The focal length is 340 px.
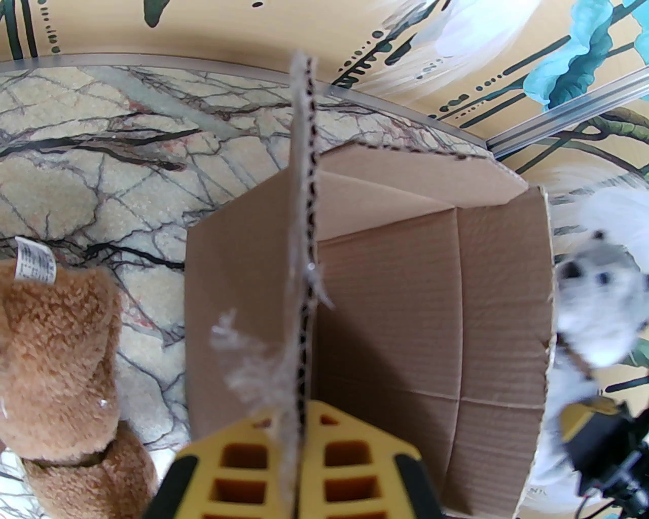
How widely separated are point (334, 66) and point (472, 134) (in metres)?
0.36

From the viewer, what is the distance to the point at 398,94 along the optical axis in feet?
1.50

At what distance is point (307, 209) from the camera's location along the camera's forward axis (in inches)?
2.67

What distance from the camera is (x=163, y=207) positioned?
0.29 metres

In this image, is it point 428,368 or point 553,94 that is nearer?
point 428,368

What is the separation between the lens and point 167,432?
0.25m

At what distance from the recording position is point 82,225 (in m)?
0.25

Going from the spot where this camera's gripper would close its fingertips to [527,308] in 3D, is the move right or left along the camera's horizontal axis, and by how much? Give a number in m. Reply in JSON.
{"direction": "right", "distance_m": 0.145}

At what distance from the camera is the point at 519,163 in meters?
0.57

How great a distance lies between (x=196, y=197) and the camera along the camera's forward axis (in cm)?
30.6

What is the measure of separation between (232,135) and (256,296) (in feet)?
0.78

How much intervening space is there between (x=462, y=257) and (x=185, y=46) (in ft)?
1.17

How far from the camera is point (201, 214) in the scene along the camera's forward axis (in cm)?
30.7

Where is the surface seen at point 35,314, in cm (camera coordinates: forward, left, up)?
(12.2, 12.4, -3.1)

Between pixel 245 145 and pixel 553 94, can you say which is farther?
pixel 553 94

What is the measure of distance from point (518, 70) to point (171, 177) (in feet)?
1.65

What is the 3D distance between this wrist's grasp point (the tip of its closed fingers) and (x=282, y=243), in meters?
0.06

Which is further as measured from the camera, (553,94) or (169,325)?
(553,94)

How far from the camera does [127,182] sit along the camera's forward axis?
279 mm

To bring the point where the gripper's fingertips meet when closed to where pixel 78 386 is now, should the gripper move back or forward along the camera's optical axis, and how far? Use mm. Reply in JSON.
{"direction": "forward", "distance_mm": 53}

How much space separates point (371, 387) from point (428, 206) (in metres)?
0.14

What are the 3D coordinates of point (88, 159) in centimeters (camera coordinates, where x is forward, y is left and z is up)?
(26.4, 19.3, 8.4)

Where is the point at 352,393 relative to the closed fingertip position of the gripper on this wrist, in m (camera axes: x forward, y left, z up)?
(0.165, -0.053, -0.072)

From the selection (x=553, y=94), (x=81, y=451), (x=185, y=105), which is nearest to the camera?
(x=81, y=451)

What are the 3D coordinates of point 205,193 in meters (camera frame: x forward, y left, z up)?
(0.311, 0.084, 0.053)

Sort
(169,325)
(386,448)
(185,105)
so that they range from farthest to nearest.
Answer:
1. (185,105)
2. (169,325)
3. (386,448)

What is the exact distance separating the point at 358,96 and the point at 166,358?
1.325 ft
